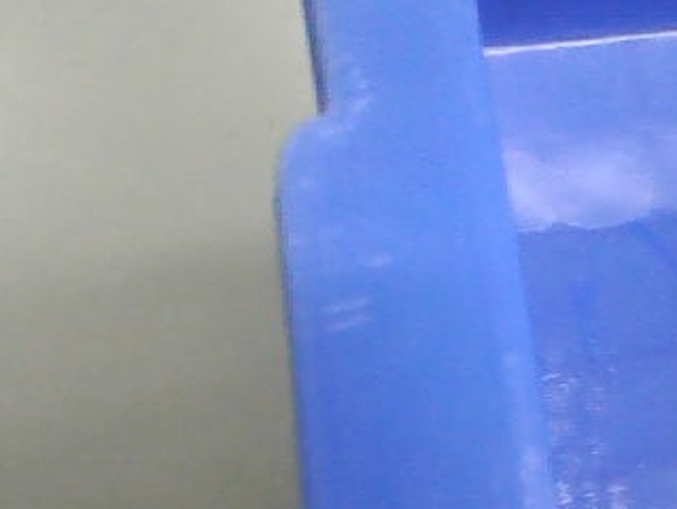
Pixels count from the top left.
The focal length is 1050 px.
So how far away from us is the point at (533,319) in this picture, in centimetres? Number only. 27.4
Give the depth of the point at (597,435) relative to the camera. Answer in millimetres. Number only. 262
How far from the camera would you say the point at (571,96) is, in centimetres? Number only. 28.5
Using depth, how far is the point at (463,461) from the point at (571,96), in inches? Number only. 8.6
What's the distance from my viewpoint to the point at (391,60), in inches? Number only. 3.6
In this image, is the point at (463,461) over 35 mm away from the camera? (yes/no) Yes
